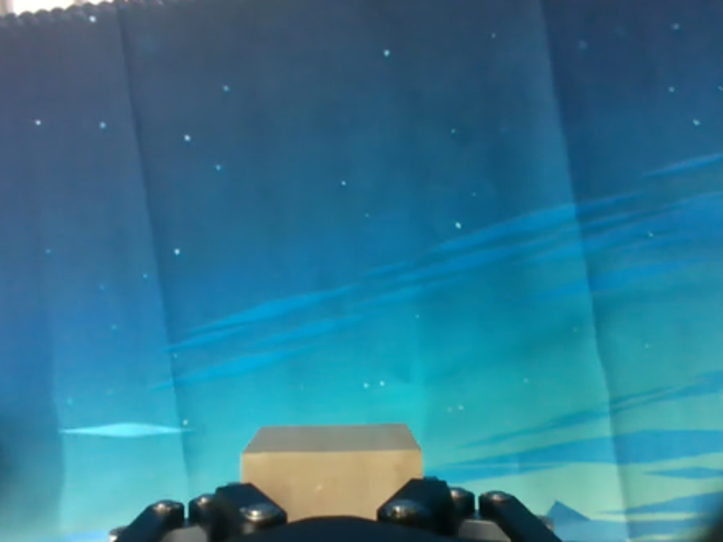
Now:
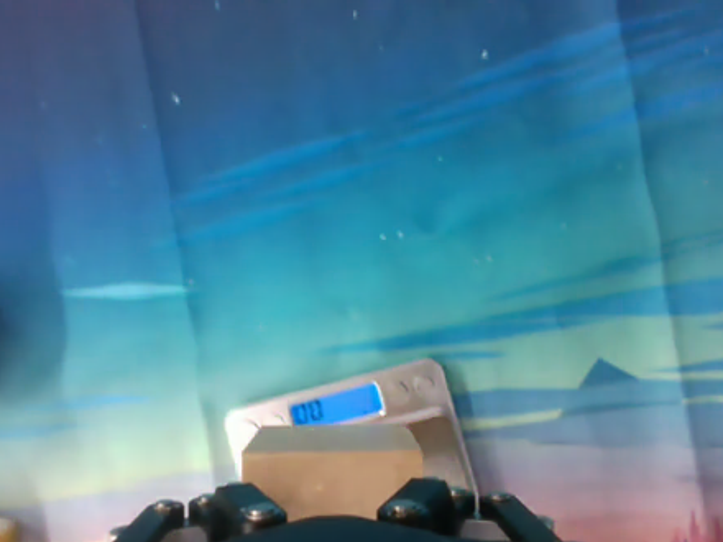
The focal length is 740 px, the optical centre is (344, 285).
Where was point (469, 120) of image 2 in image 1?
[443, 283]
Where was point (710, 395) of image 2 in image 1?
[652, 534]
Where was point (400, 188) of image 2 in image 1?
[380, 341]
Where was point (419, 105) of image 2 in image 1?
[399, 268]
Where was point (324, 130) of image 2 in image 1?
[312, 286]
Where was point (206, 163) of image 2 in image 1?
[202, 312]
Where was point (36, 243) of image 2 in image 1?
[37, 382]
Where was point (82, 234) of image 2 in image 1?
[82, 374]
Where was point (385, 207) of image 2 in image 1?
[366, 358]
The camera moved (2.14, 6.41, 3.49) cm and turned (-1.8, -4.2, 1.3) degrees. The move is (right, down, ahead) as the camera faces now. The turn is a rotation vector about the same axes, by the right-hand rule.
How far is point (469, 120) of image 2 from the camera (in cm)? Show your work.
Match in image 1: (443, 283)
Lens distortion: small
With the camera's turn undone = (443, 283) rotated by (1.8, 4.2, -1.3) degrees = (499, 257)
Shift in y = 257 - 120 = 137 px
Pixels from centre = 257 - 285 = -28 px
Depth = (focal length * move down - pixels from centre * move ahead) / shift = (740 * 6.41 - (-28) * 3.49) / 137 = (4743.4 - (-97.72)) / 137 = 4841.12 / 137 = 35.3 cm
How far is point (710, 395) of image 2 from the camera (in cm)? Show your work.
Match in image 1: (652, 534)
Lens distortion: small
With the camera's turn undone = (652, 534) rotated by (1.8, 4.2, -1.3) degrees = (720, 509)
Shift in y = 509 - 395 = 114 px
Pixels from centre = 509 - 285 = 224 px
Depth = (focal length * move down - pixels from centre * move ahead) / shift = (740 * 6.41 - 224 * 3.49) / 114 = (4743.4 - 781.76) / 114 = 3961.64 / 114 = 34.8 cm
